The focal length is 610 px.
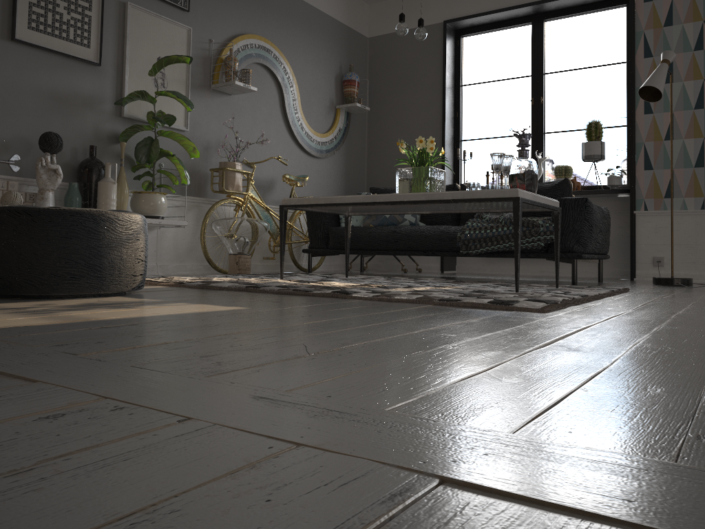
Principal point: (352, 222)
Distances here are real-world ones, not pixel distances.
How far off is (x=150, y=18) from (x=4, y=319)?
331cm

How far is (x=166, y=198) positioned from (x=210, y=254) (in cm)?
62

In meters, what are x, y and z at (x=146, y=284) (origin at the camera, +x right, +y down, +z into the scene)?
(-1.12, 0.34, 3.30)

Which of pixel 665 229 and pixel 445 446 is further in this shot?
pixel 665 229

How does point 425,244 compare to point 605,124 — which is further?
point 605,124

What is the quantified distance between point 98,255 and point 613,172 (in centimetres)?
3587

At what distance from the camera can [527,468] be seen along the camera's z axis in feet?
1.81

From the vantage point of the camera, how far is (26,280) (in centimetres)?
219

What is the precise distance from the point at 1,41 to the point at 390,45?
4139mm

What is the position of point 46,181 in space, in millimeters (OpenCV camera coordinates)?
(-1772, -239, 3528)

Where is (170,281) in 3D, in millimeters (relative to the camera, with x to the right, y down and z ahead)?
(-982, 315, 3285)

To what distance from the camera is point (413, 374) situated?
0.97 meters

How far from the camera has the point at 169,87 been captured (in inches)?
177

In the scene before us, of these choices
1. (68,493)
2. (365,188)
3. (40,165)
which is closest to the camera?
(68,493)

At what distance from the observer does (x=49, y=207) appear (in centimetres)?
239

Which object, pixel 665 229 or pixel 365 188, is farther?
pixel 365 188

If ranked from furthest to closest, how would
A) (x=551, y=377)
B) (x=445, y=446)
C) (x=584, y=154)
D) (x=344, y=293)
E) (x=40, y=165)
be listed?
(x=584, y=154)
(x=40, y=165)
(x=344, y=293)
(x=551, y=377)
(x=445, y=446)

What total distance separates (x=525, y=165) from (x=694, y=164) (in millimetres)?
2542

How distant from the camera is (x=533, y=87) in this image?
6.02 metres

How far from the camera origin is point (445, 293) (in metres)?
2.61

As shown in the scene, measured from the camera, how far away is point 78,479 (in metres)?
0.51

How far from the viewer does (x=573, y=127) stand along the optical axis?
1409 inches

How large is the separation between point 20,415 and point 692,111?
555cm
